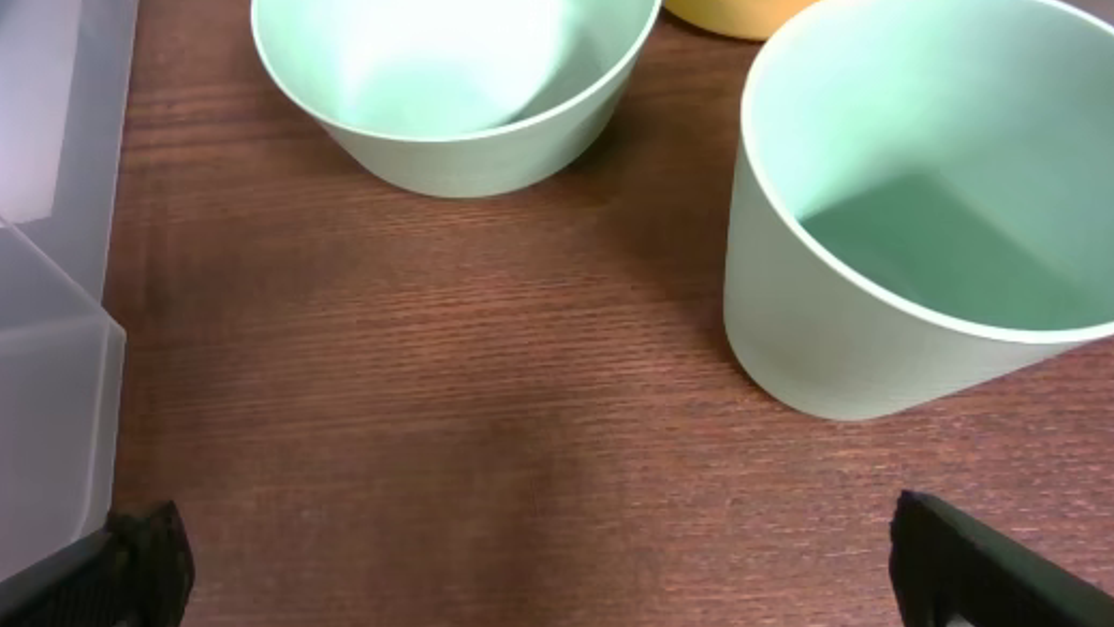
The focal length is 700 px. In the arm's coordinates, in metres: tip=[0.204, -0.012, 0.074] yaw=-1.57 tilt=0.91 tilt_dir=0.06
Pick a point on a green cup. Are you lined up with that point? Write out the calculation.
Green cup: pixel (973, 220)
Where the gripper would land if lowered straight down: (548, 585)
Offset right in the picture: about 0.104 m
Offset up in the picture: about 0.078 m
Picture right, in the arm's axes = (cos(yaw), sin(yaw)) = (cos(-1.57), sin(-1.57)) = (0.001, -1.000)
Picture up, in the arm's axes = (-sin(yaw), cos(yaw)) = (1.000, 0.001)
Move = offset right * picture right + offset up * picture up = 0.104 * (0.001, -1.000) + 0.078 * (1.000, 0.001) = (0.078, -0.104) m
New position = tip + move = (0.204, -0.012) + (0.078, -0.104) = (0.282, -0.116) m
Length of the move = sqrt(0.078^2 + (-0.104)^2) = 0.130 m
Lined up (within 0.02 m)? 0.130 >= 0.02, so no
